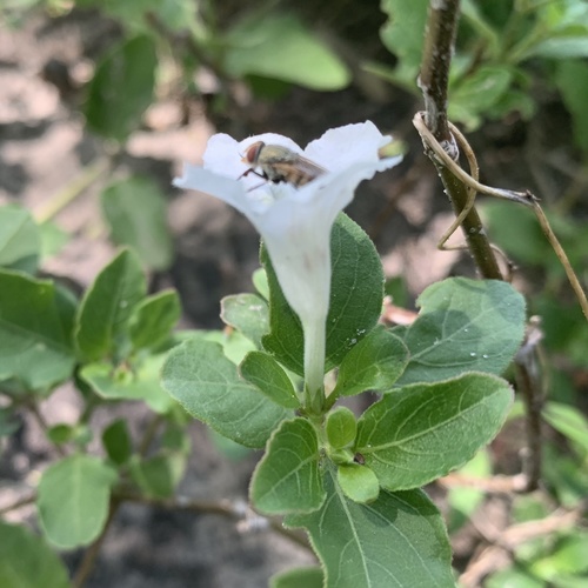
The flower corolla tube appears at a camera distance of 13.1 centimetres.
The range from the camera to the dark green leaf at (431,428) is 14.4 centimetres.
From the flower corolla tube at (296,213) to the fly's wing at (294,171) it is 0.7 centimetres.
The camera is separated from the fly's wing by 13.6 centimetres.
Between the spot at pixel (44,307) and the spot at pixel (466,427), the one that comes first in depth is the spot at pixel (466,427).
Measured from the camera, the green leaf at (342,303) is 15.5 centimetres away.
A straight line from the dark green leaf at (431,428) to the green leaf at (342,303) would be 2.2 centimetres long.
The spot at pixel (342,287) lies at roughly 15.5 centimetres from the camera.
